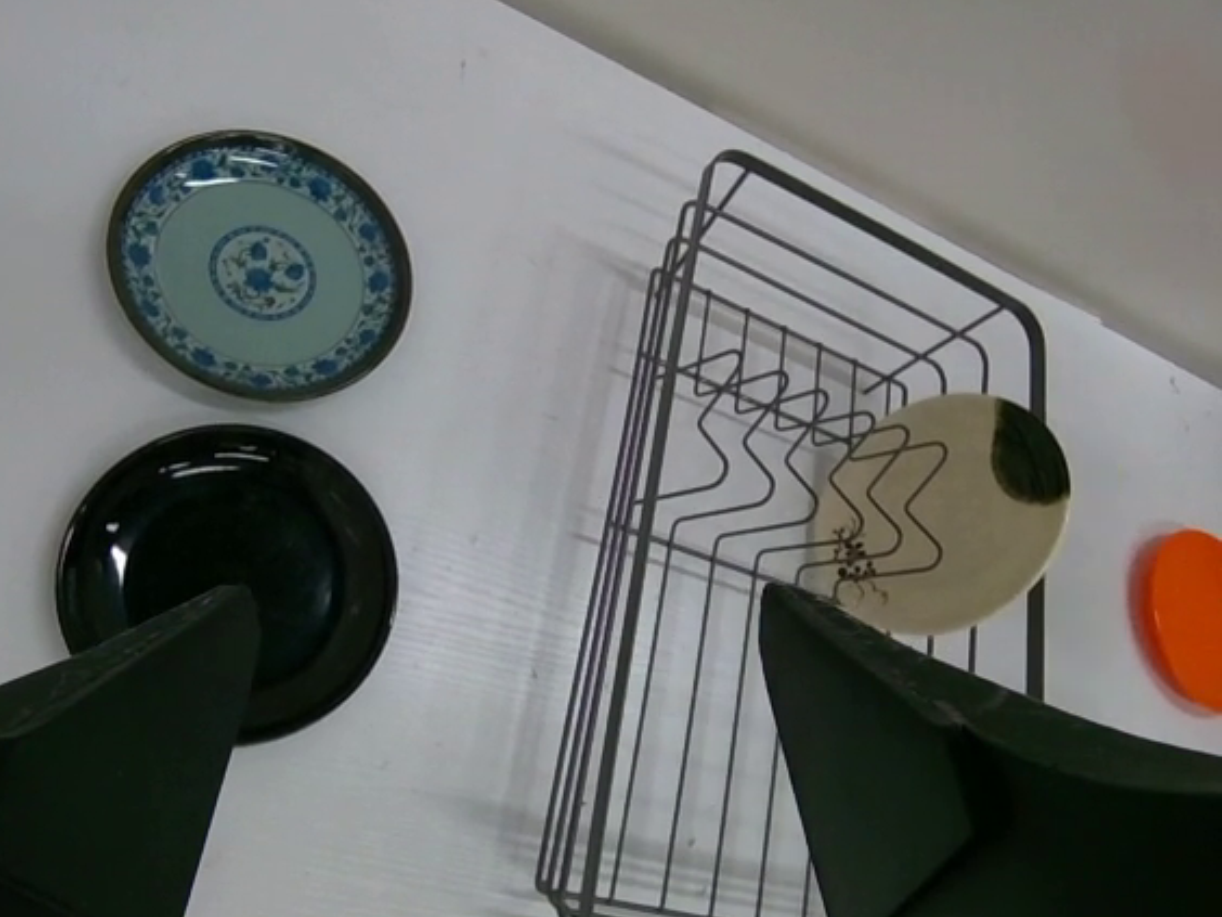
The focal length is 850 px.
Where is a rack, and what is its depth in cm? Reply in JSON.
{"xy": [800, 319], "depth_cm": 59.3}
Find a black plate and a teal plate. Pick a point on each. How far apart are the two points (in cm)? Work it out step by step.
Black plate: at (209, 508), depth ≈ 40.3 cm
Teal plate: at (261, 272), depth ≈ 44.2 cm
Offset in the image plane ≈ 12.4 cm
Depth offset = 44.2 − 40.3 = 3.9 cm
Distance = √(offset in the image plane² + depth offset²) = √(12.4² + 3.9²) = 13.0 cm
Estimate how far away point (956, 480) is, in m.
0.491
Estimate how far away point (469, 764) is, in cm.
43.1
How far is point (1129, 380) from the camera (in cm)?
73.8
